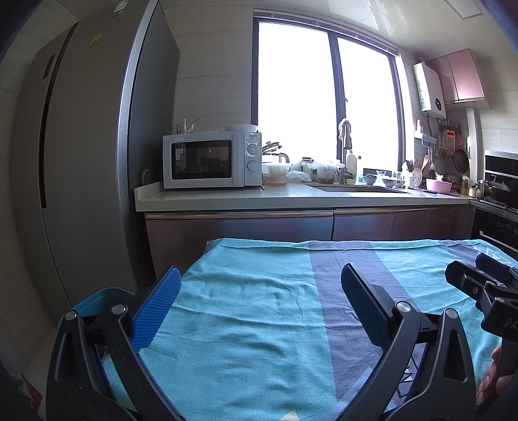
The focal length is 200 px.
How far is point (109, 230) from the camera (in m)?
0.534
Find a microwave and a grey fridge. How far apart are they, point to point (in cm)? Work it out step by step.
Microwave: at (204, 158), depth: about 81.0 cm
Grey fridge: at (123, 89), depth: about 45.0 cm
Difference across the image: about 27.7 cm
Depth difference = 81.0 - 45.0 = 36.0 cm
Distance = sqrt(difference across the image^2 + depth difference^2) = sqrt(27.7^2 + 36.0^2) = 45.4 cm
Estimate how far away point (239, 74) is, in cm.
105.9
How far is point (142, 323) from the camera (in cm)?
6.3
